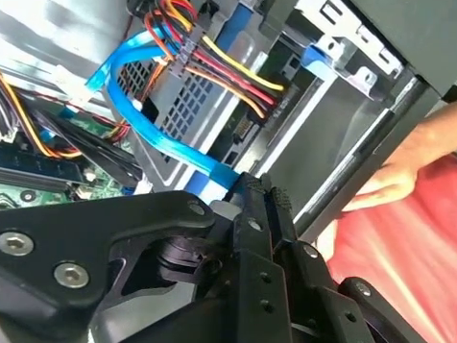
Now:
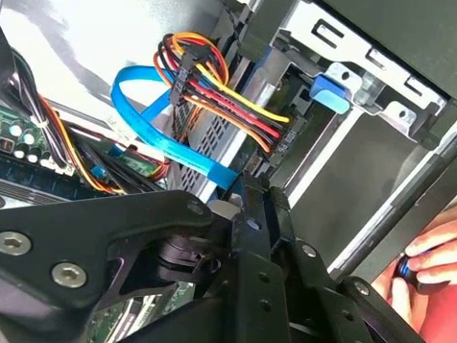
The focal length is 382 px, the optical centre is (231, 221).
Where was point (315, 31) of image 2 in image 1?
[322, 10]
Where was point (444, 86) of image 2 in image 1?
[404, 54]
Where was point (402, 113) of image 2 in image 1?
[367, 77]
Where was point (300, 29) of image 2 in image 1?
[311, 8]
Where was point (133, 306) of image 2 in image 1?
hidden
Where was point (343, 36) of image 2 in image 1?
[342, 14]
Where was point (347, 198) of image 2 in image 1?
[306, 148]
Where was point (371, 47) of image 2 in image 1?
[361, 23]
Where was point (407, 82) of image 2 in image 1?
[381, 52]
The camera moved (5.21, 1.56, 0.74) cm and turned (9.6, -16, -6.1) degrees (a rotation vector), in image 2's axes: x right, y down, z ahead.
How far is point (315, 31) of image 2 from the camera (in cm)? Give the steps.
Match in image 1: (322, 10)
Lens distortion: small
With the camera's turn undone = (322, 10) rotated by (-9.6, 16, 6.1) degrees = (454, 85)
Disparity in x = 454 - 315 = 139 px
Pixels from centre = 454 - 231 = 223 px
Depth = (focal length * move right - pixels from centre * move ahead) / disparity = (382 * 5.21 - 223 * 0.74) / 139 = (1990.22 - 165.02) / 139 = 1825.2 / 139 = 13.1 cm
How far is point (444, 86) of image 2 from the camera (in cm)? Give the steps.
Match in image 1: (404, 54)
Lens distortion: small
With the camera's turn undone = (404, 54) rotated by (-9.6, 16, 6.1) degrees = (556, 129)
Disparity in x = 556 - 444 = 112 px
Pixels from centre = 556 - 231 = 325 px
Depth = (focal length * move right - pixels from centre * move ahead) / disparity = (382 * 5.21 - 325 * 0.74) / 112 = (1990.22 - 240.5) / 112 = 1749.72 / 112 = 15.6 cm
